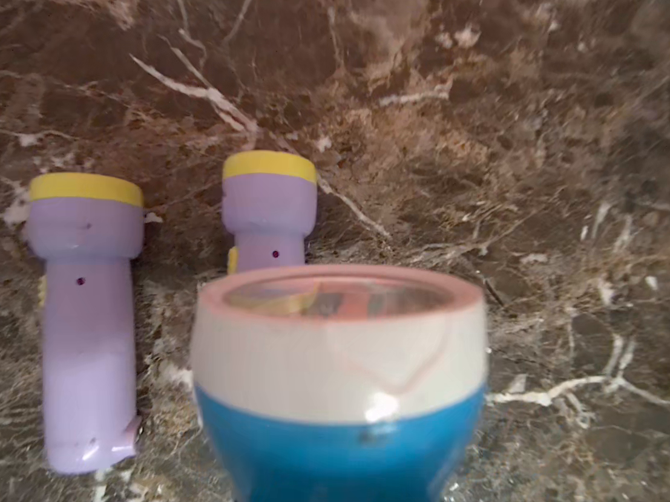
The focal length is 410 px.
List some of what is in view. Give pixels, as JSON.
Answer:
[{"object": "blue flashlight", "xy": [339, 430]}]

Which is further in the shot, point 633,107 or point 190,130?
point 633,107

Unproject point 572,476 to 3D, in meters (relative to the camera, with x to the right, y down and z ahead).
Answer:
(0.133, 0.119, 0.219)

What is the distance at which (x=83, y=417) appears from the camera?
17.1 centimetres

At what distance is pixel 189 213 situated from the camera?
0.223 m

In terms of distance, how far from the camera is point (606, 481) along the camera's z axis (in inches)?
8.69

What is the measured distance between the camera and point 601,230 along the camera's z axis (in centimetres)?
24.5

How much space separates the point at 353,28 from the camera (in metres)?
0.250

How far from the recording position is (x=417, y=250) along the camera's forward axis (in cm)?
23.2

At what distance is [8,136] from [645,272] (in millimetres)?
367

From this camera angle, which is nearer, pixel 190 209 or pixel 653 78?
pixel 190 209

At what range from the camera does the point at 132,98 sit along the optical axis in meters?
0.230

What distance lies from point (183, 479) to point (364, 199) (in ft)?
0.553

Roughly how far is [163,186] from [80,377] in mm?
99

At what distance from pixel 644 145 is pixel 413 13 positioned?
0.533 feet

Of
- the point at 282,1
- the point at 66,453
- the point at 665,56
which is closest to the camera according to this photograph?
the point at 66,453

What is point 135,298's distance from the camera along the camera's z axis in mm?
213

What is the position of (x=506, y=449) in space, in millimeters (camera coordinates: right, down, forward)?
(94, 103, 218)
